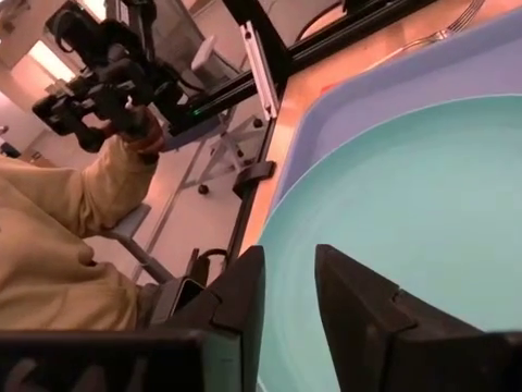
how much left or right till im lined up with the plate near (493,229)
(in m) 0.134 m right
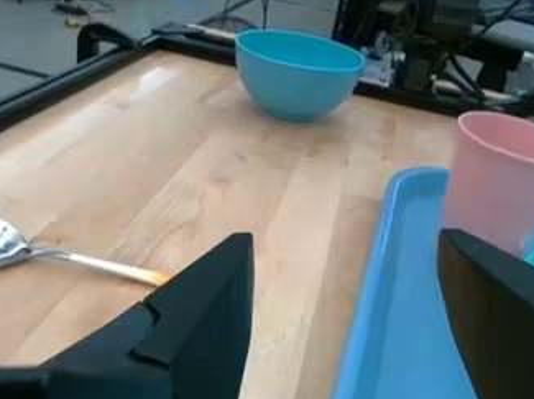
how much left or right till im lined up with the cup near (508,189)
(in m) 0.136 m right
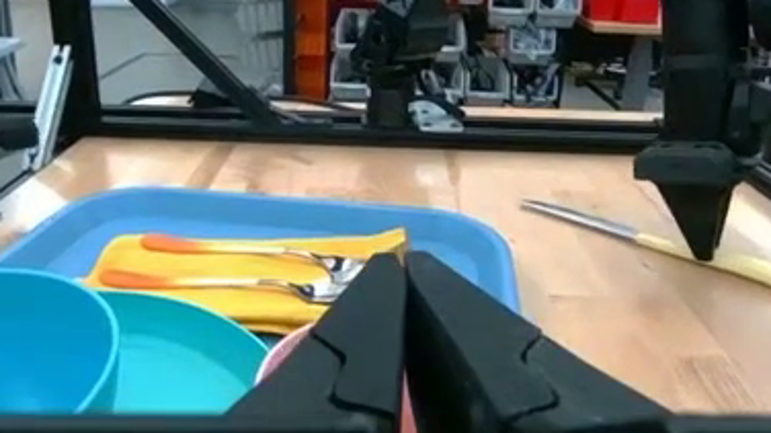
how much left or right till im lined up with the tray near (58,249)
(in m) 0.217 m left
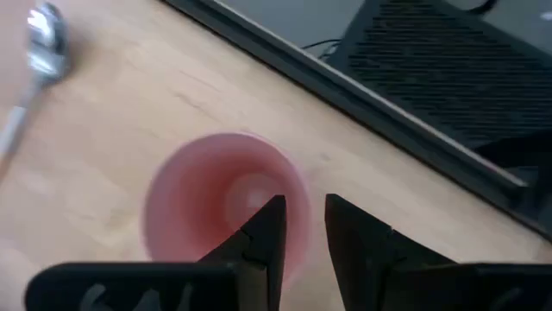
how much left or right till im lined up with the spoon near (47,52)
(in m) 0.210 m left
